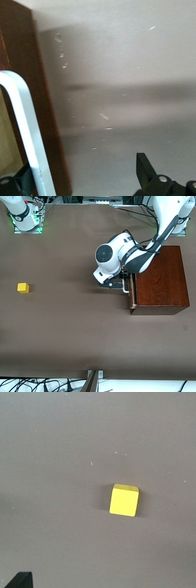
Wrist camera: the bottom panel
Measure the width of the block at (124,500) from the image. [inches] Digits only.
2.0
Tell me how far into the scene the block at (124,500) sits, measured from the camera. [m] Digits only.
0.530
